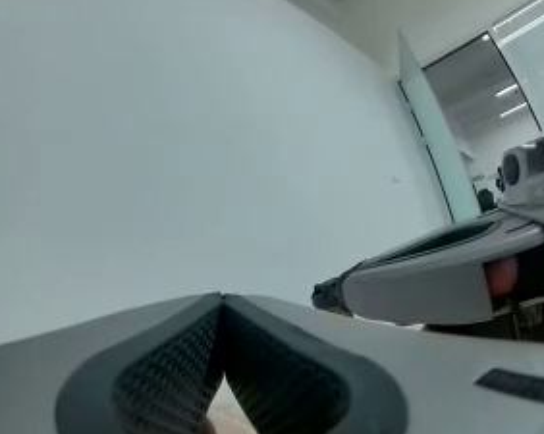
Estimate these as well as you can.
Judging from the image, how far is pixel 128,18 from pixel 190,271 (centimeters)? 68.9 cm
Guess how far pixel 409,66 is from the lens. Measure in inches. 80.4 in
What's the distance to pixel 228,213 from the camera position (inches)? 29.2 in
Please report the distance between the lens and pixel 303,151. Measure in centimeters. 103.4 cm
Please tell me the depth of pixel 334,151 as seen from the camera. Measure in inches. 47.0 in
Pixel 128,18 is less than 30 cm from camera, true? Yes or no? No
